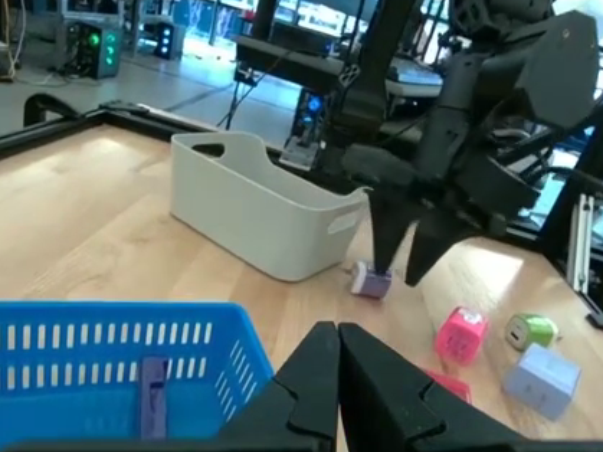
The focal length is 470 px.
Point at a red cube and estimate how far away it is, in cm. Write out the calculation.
Pixel: (458, 340)
Edges: (451, 359), (471, 310)
Span in the image = √((471 - 451)² + (359 - 310)²) = 53 px
Actual span ≈ 4.6 cm
Depth = focal length × actual span / span in the image = 470 × 4.6 / 53 = 40.8 cm
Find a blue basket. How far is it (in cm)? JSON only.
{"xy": [30, 369], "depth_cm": 25.4}
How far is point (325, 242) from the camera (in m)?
0.450
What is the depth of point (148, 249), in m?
0.438
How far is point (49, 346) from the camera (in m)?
0.253
